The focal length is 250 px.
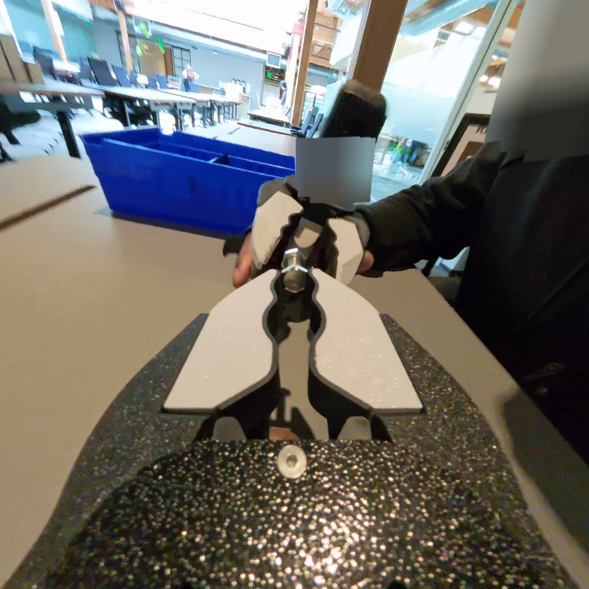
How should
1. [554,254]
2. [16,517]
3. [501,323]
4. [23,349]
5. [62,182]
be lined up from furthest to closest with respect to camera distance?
[62,182], [501,323], [554,254], [23,349], [16,517]

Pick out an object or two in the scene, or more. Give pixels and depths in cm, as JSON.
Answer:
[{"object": "blue divided bin", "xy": [178, 181], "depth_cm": 35.2}, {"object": "hex nut", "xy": [294, 254], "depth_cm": 14.5}, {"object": "grey table", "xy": [111, 286], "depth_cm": 25.7}]

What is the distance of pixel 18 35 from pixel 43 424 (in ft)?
24.566

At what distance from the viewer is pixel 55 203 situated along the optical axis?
37.9 cm

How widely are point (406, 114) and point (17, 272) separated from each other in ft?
14.133

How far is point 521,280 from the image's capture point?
0.874 ft

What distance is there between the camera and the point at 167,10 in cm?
476.2

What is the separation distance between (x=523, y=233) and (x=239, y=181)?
0.348 meters

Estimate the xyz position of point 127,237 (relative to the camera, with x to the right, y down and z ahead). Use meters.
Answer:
(-0.229, -0.078, 0.339)

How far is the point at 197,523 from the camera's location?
4.2 cm

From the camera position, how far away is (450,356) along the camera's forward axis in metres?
0.266

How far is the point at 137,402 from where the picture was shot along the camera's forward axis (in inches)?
2.54

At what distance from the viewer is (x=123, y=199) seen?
37.7cm

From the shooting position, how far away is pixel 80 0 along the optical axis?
457.6 centimetres

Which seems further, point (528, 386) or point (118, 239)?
point (118, 239)

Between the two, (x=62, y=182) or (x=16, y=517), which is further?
(x=62, y=182)

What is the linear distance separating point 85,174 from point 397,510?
0.690m

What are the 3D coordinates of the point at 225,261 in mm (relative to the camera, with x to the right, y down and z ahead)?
(-94, -45, 336)
